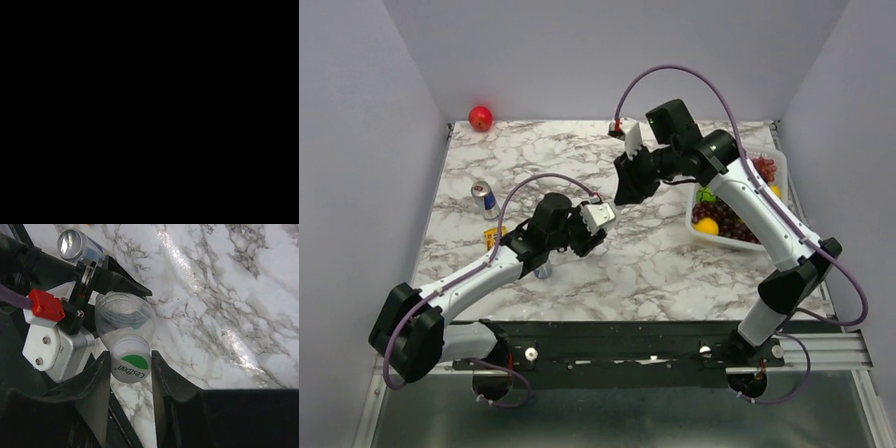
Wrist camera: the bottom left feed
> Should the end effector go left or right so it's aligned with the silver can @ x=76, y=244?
left
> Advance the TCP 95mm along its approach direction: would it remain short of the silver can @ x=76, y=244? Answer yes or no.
yes
